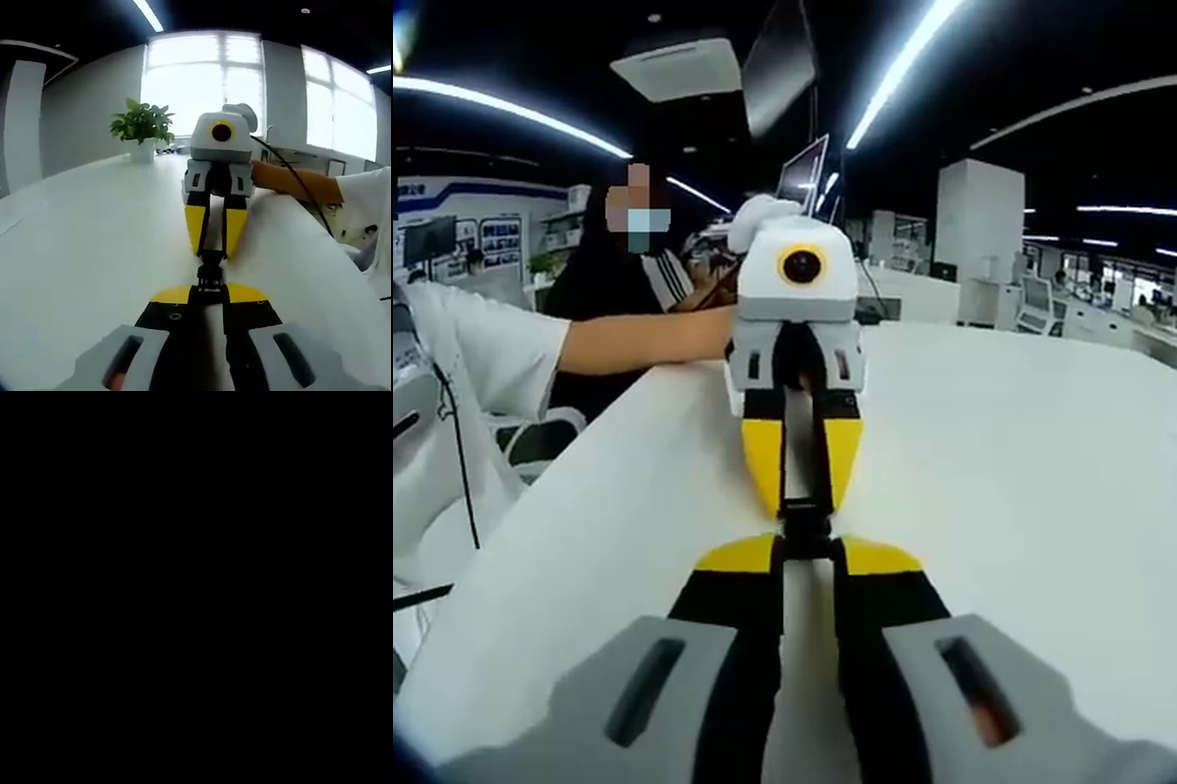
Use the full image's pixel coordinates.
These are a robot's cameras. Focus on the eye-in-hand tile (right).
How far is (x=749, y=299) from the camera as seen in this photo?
0.612 ft

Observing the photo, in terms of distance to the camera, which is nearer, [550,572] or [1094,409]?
[550,572]

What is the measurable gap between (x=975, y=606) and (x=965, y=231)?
5034 mm

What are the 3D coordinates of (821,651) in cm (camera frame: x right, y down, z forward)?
(1.0, 8.7, 9.1)

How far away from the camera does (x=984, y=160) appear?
352.5cm

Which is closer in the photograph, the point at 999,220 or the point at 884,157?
the point at 999,220

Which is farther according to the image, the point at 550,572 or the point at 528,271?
the point at 528,271

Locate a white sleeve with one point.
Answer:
[470, 352]

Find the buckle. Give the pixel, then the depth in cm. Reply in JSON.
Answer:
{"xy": [805, 527], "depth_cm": 14.3}

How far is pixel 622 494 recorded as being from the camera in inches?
6.61

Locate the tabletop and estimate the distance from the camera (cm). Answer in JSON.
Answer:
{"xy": [1074, 491], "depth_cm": 14.8}

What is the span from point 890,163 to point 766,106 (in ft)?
16.751

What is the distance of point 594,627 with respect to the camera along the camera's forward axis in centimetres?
9.1

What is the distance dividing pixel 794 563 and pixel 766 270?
0.147 metres

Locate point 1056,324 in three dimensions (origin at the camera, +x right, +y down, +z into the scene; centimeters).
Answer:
(246.1, -62.2, 236.0)

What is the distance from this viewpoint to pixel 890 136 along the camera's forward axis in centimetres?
358.8

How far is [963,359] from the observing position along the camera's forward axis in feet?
1.306

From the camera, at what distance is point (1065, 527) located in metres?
0.125

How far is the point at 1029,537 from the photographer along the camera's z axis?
0.410 feet

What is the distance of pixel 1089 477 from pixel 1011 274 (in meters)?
4.390
